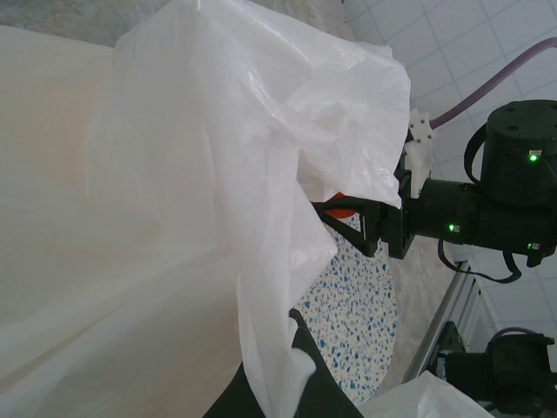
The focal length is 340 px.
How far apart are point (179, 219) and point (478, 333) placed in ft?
2.163

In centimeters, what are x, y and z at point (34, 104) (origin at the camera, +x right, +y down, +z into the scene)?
(-16.7, -7.3, 23.2)

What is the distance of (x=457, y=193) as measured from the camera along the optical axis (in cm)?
30.0

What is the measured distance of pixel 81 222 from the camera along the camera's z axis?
0.789 ft

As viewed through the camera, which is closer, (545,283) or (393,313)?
(393,313)

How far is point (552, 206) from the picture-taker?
0.257 meters

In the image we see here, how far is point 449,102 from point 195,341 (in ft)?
2.115

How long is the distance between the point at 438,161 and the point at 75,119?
2.165ft

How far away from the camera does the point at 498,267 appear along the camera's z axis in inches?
27.82

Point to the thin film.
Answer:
(156, 219)

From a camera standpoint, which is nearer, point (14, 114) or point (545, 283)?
point (14, 114)

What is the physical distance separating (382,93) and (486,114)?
600 millimetres

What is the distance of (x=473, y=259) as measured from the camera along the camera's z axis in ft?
2.406

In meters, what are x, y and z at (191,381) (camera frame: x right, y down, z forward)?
(-0.066, 0.130, 0.257)

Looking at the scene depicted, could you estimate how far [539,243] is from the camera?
0.880 ft

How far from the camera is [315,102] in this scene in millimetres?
135

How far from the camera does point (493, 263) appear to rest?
711mm

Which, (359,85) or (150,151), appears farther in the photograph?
(150,151)
